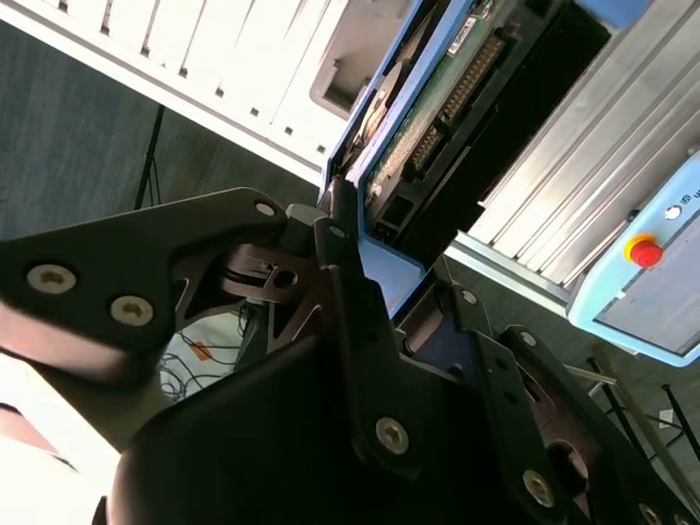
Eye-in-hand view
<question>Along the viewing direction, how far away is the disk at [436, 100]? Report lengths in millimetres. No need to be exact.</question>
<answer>about 122 millimetres</answer>
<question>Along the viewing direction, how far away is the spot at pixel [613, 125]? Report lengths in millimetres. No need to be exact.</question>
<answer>about 455 millimetres</answer>
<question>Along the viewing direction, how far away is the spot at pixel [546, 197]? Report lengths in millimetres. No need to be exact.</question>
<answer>about 501 millimetres</answer>
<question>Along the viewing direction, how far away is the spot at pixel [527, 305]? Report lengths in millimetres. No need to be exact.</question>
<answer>about 1603 millimetres</answer>
